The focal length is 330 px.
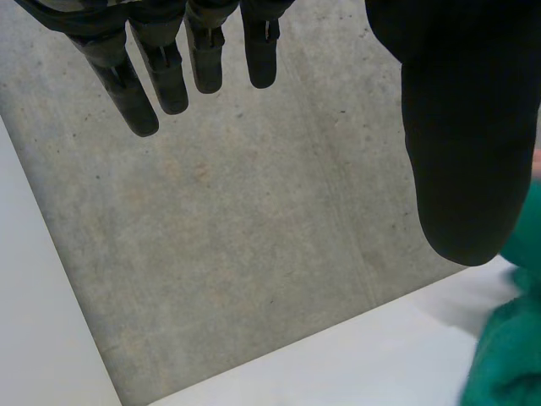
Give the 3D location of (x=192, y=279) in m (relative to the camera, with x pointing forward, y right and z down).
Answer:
(0.687, -0.163, 0.153)

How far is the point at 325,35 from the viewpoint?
70.2 centimetres

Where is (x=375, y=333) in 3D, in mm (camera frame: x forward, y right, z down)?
(630, 199, 244)

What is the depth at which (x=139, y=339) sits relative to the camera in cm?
67.9

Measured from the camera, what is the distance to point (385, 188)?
727mm

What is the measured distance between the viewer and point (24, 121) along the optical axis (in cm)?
64.8

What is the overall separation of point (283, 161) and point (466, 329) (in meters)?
0.450

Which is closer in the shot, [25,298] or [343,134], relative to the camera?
[25,298]

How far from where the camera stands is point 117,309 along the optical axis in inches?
26.47

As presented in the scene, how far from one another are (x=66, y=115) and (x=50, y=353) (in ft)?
1.441

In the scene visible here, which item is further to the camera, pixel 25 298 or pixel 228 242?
pixel 228 242

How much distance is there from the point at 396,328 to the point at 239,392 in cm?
31.4

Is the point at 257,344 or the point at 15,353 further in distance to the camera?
the point at 257,344

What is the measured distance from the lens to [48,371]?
0.517 meters

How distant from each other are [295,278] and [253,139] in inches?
12.14

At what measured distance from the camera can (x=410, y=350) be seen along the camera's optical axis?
21.47 inches

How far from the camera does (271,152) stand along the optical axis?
2.286 feet

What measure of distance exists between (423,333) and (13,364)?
0.641 m

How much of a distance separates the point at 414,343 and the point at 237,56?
639 mm

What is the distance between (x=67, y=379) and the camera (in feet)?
1.801

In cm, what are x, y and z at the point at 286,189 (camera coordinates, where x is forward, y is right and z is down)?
(70.3, 3.3, -3.5)
